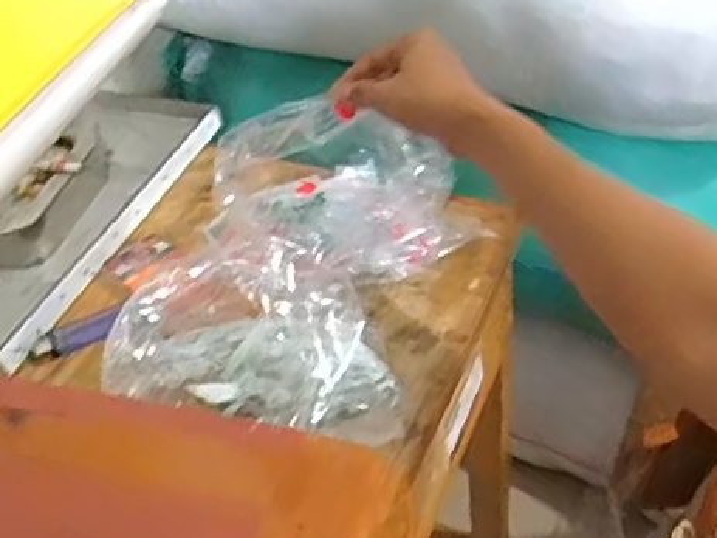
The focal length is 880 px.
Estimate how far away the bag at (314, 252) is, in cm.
69.5
